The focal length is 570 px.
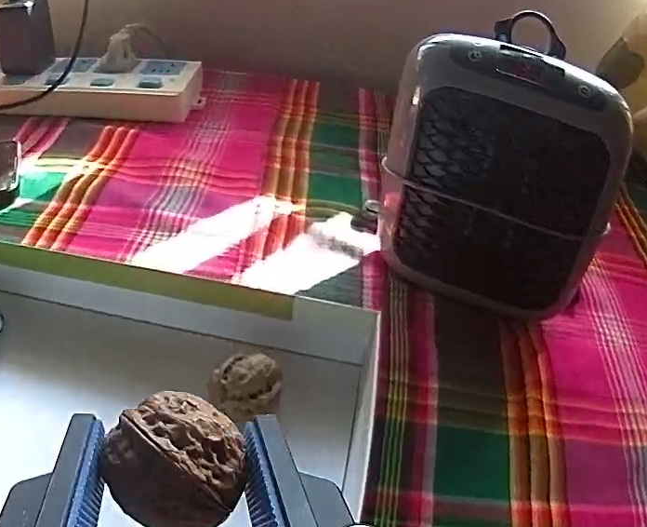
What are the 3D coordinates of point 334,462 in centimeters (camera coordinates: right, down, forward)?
(0.7, 7.8, 22.0)

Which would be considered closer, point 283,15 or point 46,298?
point 46,298

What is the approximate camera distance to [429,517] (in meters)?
0.211

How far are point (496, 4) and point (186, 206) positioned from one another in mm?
344

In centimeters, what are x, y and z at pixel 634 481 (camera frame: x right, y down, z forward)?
(15.8, 9.9, 23.5)

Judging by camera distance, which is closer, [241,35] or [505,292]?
[505,292]

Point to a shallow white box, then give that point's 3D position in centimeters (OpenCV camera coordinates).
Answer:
(48, 408), at (-11.4, 6.2, 21.6)

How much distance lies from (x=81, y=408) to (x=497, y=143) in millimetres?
215

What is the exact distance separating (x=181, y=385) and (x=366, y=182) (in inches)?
8.19

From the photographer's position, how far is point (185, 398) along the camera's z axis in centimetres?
11.3

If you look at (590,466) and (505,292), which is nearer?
(590,466)

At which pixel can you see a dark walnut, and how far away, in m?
(175, 462), 0.099 m

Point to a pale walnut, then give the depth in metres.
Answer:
[247,378], 0.214 metres

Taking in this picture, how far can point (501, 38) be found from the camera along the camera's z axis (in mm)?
271

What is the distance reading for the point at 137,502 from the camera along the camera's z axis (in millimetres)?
98

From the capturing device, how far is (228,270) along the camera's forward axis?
11.77 inches

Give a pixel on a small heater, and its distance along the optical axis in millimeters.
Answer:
(503, 176), 254 millimeters

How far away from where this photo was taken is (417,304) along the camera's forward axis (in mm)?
302

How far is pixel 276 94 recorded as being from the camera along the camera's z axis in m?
0.483

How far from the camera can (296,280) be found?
30.2 cm

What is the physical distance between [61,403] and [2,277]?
8.2 centimetres
